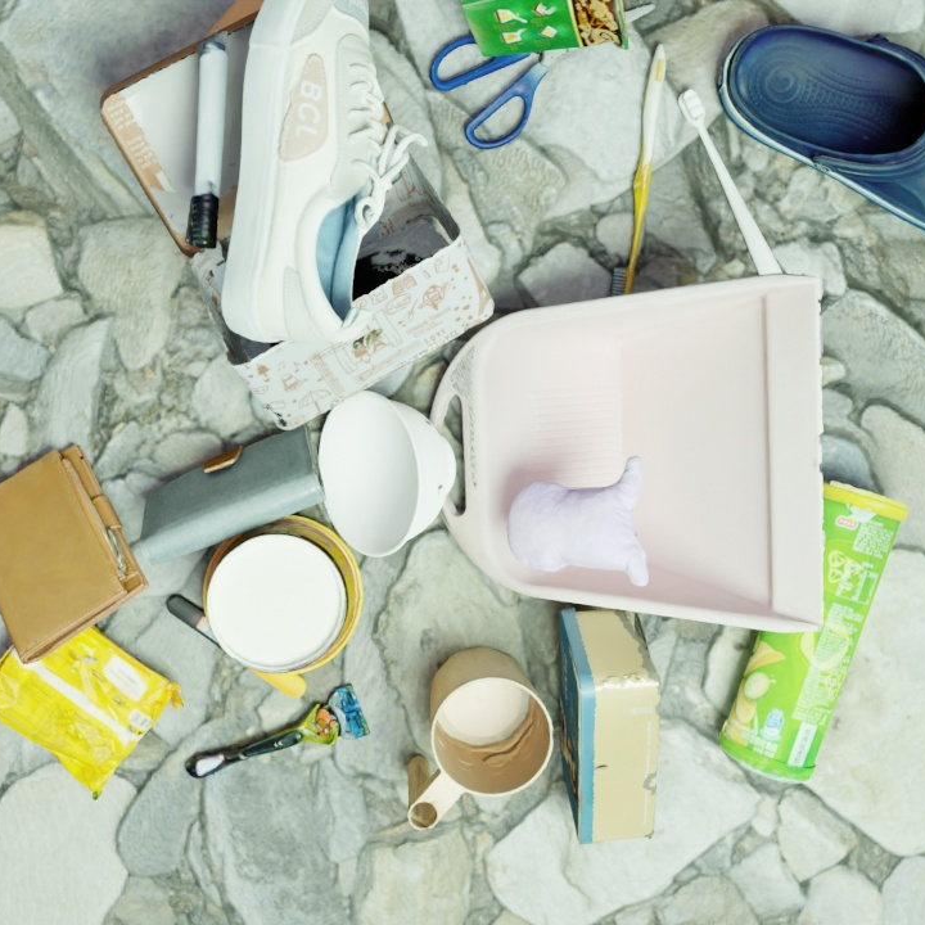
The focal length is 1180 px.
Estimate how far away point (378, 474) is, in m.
0.82
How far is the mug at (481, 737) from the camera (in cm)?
85.4
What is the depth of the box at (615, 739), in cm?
83.0
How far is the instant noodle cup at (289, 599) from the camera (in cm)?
83.1
